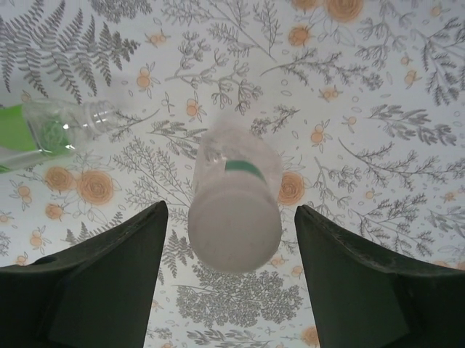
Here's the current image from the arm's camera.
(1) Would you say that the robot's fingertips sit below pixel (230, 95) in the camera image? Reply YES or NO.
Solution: YES
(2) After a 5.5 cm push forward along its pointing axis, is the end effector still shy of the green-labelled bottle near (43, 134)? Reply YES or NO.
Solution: YES
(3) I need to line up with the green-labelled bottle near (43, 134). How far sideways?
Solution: 16.8 cm to the left
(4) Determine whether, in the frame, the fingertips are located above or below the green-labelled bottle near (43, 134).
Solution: below
